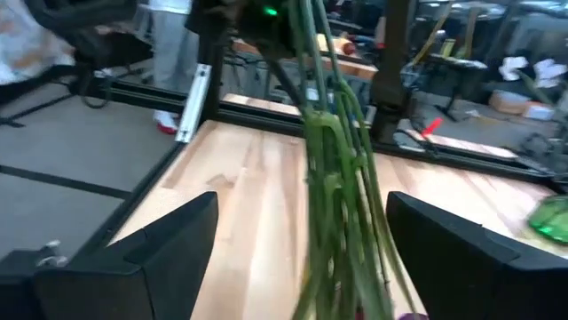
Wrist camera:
Input: From the camera's point of view, which is nearer: the stems near <337, 178> or pixel <88, 195>? Answer in a sentence.
Output: The stems near <337, 178> and pixel <88, 195> differ in depth, and the closer of them is the stems near <337, 178>.
Input: Depth reading at pixel <191, 299>? [cm] Tell me briefly.
Output: The camera sees pixel <191, 299> at a depth of 8.2 cm.
Input: Depth check: which is nearer the camera, pixel <285, 172> or pixel <45, 149>? Answer in a sentence.
Output: In the comparison between pixel <285, 172> and pixel <45, 149>, the closer to the camera is pixel <285, 172>.
Input: How far is pixel <43, 140> to the stems near <337, 178>? [cm] Answer in a sentence.
Output: The distance from pixel <43, 140> to the stems near <337, 178> is 232.6 cm.
Input: Camera-wise, pixel <293, 150> or pixel <43, 140>, which is closer? Answer in a sentence.
Output: In the depth comparison of pixel <293, 150> and pixel <43, 140>, the closer one is pixel <293, 150>.
